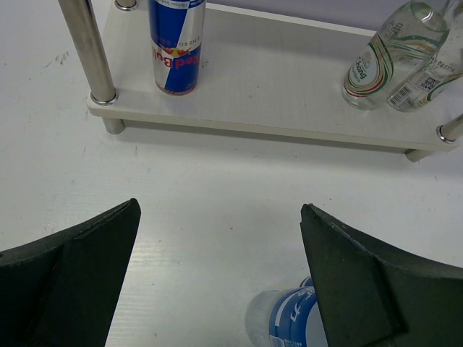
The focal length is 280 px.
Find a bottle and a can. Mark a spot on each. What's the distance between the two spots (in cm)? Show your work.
Bottle: at (414, 32), depth ≈ 28.7 cm
Can: at (176, 21), depth ≈ 24.9 cm
Difference in the image plane ≈ 23.7 cm
Depth difference = 28.7 − 24.9 = 3.8 cm
Straight-line distance = √(difference in the image plane² + depth difference²) = √(23.7² + 3.8²) = 24.0 cm
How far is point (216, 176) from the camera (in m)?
0.380
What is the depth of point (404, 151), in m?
0.456
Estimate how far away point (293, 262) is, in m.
0.352
